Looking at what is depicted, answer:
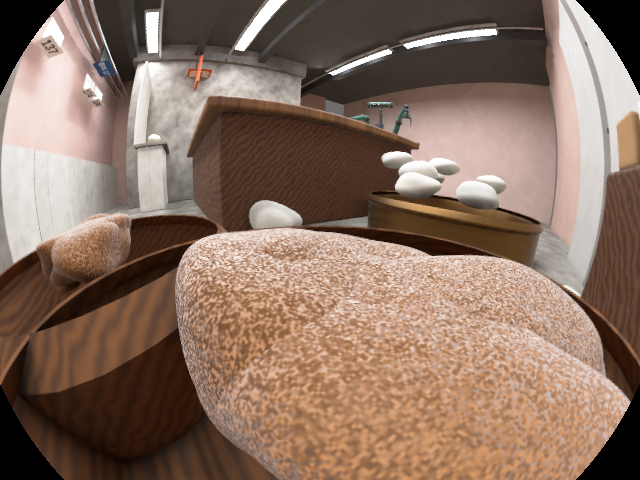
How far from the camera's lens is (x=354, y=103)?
22.178 ft

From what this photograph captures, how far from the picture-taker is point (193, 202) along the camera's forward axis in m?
3.096

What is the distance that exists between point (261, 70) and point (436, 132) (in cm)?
477.5

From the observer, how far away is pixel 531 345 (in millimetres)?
48

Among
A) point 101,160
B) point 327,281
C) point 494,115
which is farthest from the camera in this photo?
point 494,115

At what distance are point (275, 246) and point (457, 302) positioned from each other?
0.404 ft

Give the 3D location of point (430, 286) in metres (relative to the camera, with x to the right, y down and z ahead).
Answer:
(0.065, 0.027, 0.110)

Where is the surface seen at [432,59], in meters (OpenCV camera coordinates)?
(2.492, -3.998, 2.990)

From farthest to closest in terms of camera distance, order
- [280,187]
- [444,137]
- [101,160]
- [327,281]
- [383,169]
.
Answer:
[444,137], [101,160], [383,169], [280,187], [327,281]

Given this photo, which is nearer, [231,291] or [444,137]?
[231,291]

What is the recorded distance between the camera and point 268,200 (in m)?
1.325

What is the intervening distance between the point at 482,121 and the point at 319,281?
6.156 metres

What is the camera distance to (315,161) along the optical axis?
1.464 metres

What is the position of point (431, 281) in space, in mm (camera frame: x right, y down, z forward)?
(68, 25, 115)

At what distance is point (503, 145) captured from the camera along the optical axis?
3363mm

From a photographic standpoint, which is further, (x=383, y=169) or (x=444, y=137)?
(x=444, y=137)

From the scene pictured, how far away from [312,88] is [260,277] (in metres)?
6.629

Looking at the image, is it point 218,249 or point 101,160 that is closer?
point 218,249

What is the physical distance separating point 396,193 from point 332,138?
743 mm

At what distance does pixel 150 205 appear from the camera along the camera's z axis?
2332mm

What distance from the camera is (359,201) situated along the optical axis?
1.852 meters

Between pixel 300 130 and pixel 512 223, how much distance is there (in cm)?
135.9

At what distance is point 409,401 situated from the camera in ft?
0.145
